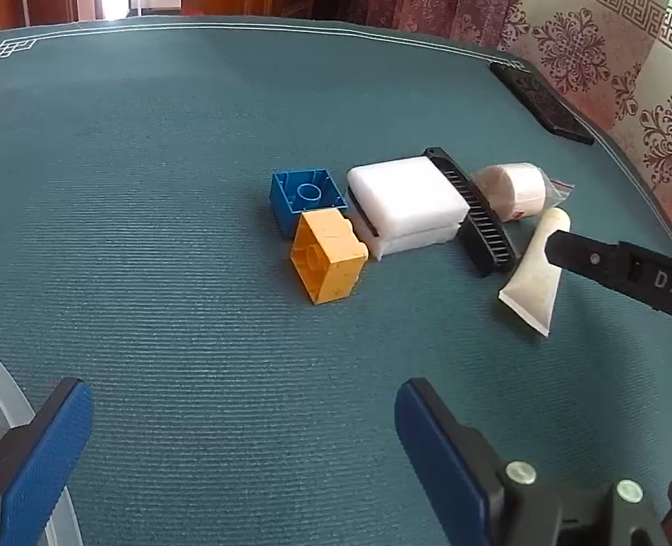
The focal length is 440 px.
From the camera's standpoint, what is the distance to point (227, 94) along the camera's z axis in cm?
31.3

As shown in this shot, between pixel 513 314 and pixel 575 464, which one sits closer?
pixel 575 464

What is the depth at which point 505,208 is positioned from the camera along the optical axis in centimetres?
25.9

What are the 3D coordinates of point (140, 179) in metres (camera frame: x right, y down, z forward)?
(-0.113, -0.056, 0.232)

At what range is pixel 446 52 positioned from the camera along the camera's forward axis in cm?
50.1

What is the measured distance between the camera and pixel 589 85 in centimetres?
53.1

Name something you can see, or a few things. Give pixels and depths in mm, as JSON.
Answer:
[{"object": "white block", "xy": [407, 202], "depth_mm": 225}, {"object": "black comb", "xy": [474, 215], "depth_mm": 257}, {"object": "blue brick", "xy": [306, 197], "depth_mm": 228}, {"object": "yellow brick", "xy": [327, 258], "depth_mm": 184}, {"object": "desk", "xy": [125, 179], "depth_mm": 229}]

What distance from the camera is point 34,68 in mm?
301

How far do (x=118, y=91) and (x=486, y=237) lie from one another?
11.43 inches

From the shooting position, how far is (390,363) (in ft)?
0.633

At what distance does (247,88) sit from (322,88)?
66 mm

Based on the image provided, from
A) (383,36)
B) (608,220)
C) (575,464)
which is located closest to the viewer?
(575,464)

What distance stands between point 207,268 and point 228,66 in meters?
0.234

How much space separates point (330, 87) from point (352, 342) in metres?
0.249

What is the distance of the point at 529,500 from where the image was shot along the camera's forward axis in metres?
0.068

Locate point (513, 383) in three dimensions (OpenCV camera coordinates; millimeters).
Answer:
(92, 55, 202)

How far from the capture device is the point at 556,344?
0.225 m

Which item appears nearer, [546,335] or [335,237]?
[335,237]
